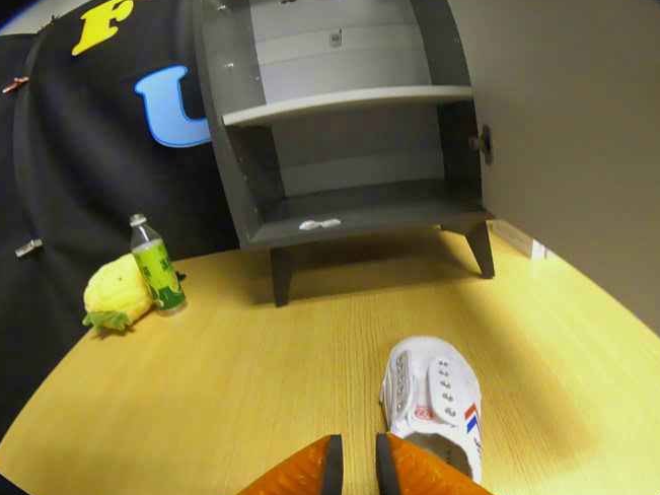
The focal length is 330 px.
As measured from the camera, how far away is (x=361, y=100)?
42.2 cm

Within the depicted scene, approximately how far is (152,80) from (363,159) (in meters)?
0.617

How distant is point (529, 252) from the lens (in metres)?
0.535

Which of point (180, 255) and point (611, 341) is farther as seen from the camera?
point (180, 255)

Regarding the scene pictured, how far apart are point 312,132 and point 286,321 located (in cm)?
43.8

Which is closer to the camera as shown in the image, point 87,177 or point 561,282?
point 561,282

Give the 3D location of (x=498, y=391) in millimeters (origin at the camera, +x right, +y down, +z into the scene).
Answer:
(169, 160, 272)

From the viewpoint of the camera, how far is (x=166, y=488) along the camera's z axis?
208mm

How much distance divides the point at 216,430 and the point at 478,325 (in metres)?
0.348

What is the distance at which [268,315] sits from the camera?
1.641ft

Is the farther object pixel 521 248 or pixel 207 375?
pixel 521 248

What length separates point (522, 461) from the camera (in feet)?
0.607

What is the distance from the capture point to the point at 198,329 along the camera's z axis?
0.494 m

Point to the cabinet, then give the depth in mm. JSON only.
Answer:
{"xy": [347, 103], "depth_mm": 439}

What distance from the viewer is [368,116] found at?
63.4 centimetres

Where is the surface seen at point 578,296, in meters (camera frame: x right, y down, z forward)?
(0.375, 0.069, 0.398)

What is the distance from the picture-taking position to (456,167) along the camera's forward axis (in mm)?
591

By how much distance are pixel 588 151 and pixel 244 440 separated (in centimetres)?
42.1
